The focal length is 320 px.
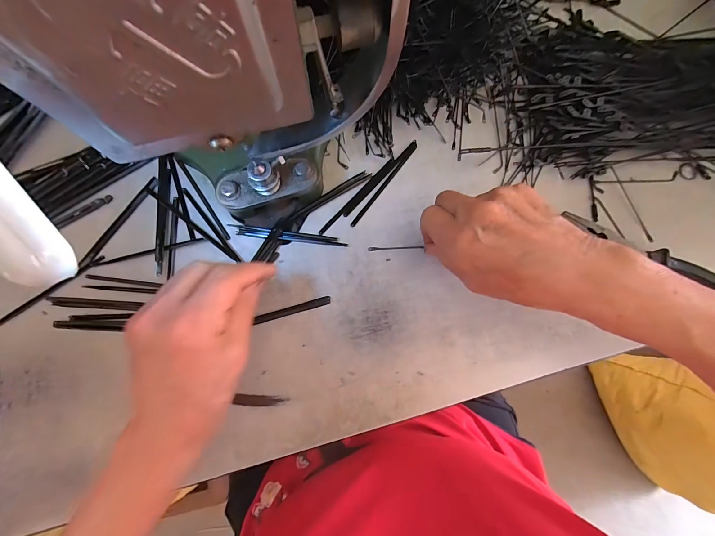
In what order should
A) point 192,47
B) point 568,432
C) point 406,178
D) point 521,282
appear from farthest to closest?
point 568,432 > point 406,178 > point 521,282 > point 192,47

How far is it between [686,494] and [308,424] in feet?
3.546

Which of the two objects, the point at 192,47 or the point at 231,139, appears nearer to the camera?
the point at 192,47

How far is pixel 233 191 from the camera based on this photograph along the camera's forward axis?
252 millimetres

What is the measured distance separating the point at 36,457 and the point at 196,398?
19.4 cm

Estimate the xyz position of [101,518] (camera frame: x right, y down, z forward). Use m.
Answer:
(-0.150, 0.147, 0.188)

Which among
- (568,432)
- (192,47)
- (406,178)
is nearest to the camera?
(192,47)

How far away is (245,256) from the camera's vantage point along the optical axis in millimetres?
284

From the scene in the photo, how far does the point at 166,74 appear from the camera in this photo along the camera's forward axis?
3.94 inches

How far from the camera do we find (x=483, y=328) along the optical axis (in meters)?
0.279

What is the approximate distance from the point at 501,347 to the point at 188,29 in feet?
0.951

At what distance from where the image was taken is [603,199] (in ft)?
0.997

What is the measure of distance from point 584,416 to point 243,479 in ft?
3.405

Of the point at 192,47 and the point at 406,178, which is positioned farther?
the point at 406,178

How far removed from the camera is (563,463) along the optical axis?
1.006m

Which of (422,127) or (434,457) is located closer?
(434,457)

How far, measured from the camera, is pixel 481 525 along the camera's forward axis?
18.8cm

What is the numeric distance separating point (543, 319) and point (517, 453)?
6.83 inches

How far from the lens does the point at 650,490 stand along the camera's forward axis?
0.931 m

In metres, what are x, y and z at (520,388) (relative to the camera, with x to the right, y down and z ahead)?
(0.555, 0.412, 1.093)

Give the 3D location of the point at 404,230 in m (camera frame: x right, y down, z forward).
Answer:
(0.043, -0.034, 0.293)

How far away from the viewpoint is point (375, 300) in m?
0.283

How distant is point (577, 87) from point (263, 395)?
0.390 meters
